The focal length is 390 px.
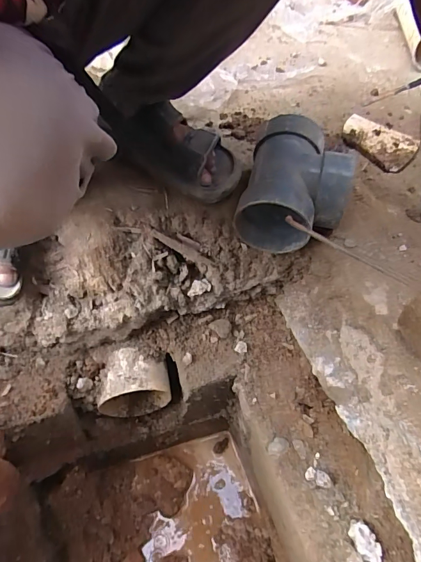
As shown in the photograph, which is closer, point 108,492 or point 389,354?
point 389,354

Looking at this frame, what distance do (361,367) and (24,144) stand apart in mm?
414

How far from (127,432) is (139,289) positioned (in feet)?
0.898

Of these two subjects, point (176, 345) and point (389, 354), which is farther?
point (176, 345)

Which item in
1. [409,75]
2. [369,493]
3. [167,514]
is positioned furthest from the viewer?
[409,75]

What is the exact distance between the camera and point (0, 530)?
1.885 ft

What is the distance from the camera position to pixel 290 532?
499 millimetres

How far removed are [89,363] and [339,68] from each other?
2.531ft

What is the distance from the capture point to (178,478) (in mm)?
724

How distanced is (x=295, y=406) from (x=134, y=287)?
28.6 cm

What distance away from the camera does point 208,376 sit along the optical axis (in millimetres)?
582

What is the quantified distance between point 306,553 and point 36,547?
410mm

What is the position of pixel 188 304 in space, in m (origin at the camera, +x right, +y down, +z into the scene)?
(-0.033, 0.035, 0.583)

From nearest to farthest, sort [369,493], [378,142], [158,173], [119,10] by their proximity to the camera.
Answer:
1. [119,10]
2. [369,493]
3. [158,173]
4. [378,142]

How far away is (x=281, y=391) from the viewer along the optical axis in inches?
22.21

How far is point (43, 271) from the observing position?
1.792 ft

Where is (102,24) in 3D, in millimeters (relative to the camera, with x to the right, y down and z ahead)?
(-114, -271, 408)

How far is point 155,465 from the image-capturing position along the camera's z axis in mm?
732

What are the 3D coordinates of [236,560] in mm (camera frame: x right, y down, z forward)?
(44, 473, 655)

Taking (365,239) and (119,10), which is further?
(365,239)

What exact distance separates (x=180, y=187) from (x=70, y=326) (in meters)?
0.250

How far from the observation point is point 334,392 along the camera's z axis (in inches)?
19.36

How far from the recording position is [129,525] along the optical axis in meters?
0.680
